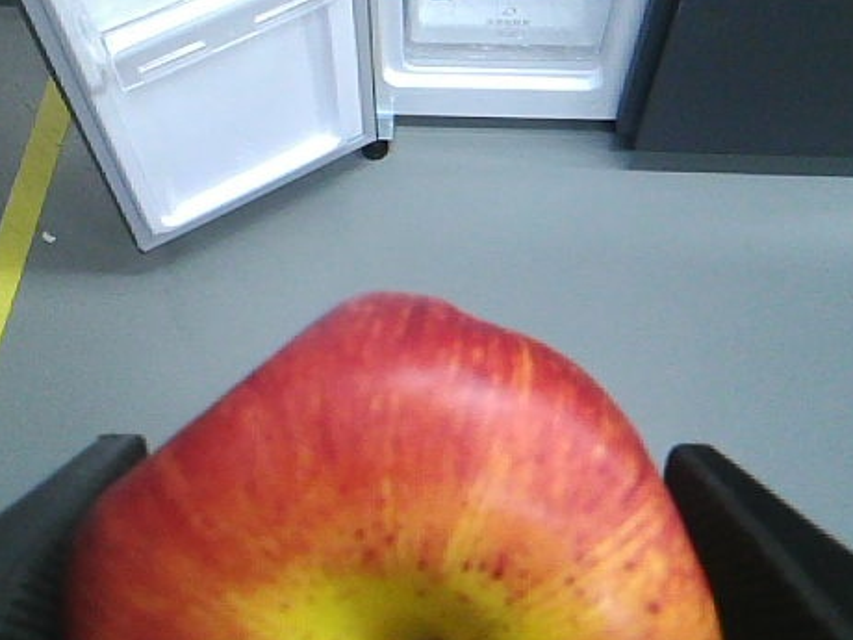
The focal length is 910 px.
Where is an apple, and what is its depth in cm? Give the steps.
Pixel: (394, 548)
Edge pixels: (89, 522), (681, 522)
Apparent size = 681 - 89 = 592 px
Physical size: about 6.1 cm
Depth = focal length * physical size / apparent size = 910 * 6.1 / 592 = 9.4 cm
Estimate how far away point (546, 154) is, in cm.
138.9
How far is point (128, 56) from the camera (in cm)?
96.5
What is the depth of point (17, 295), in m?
1.277
